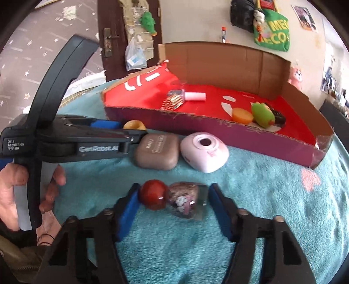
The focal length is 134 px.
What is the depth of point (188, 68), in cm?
33.5
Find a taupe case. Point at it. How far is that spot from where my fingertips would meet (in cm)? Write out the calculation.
Where the fingertips would meet: pixel (176, 188), depth: about 12.9 cm
Taupe case: pixel (156, 152), depth: about 13.9 cm
Ahead = object depth - fingertip depth = 13.9 - 12.9 = 1.0 cm
Right of the fingertips: about -2.0 cm
Down from the fingertips: about -3.5 cm
Total distance = sqrt(ahead^2 + right^2 + down^2) = sqrt(1.0^2 + (-2.0)^2 + (-3.5)^2) = 4.2 cm
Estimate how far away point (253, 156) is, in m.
0.149
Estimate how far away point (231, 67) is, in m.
0.288
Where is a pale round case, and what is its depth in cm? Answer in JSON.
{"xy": [205, 150], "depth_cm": 12.8}
